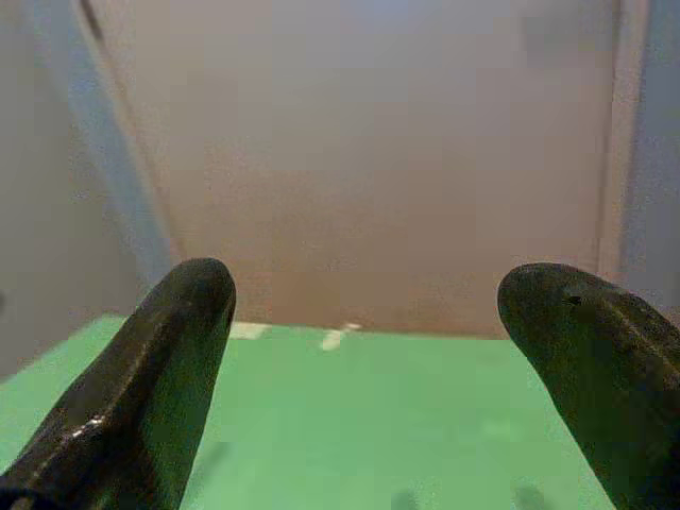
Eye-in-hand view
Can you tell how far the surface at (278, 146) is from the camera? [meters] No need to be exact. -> Around 0.83 meters
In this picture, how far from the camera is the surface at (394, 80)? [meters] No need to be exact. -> Around 0.73 meters
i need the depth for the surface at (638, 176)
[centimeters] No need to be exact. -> Around 70 centimeters
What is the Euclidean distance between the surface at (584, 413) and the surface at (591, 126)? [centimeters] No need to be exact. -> Around 74 centimeters
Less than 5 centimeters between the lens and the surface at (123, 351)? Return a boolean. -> False
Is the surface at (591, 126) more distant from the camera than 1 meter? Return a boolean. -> False
